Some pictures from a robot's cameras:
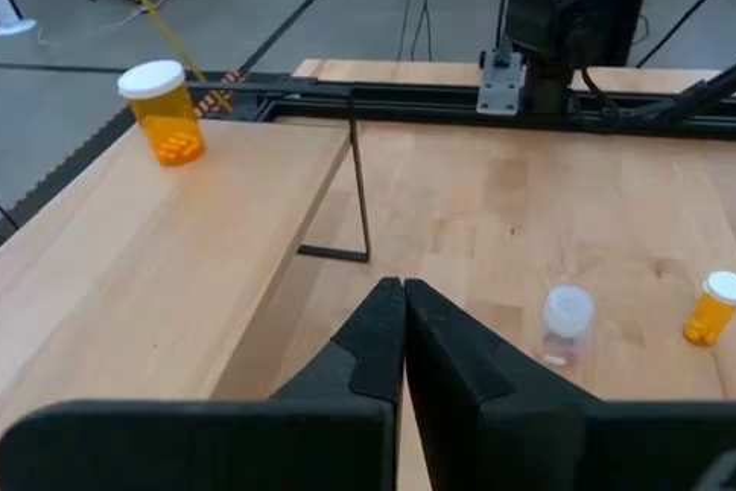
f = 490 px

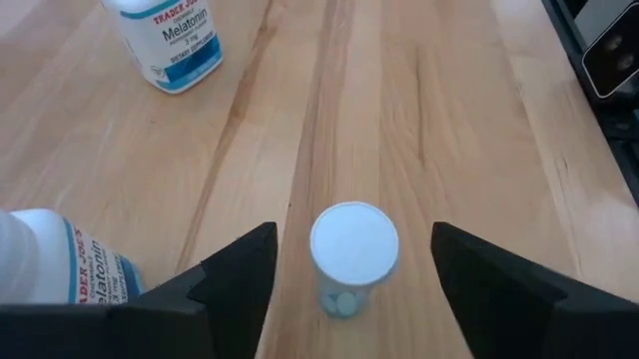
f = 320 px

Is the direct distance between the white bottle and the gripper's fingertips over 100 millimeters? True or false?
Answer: False
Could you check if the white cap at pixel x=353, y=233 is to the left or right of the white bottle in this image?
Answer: Right
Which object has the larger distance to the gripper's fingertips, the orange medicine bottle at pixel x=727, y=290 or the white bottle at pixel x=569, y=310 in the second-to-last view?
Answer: The orange medicine bottle
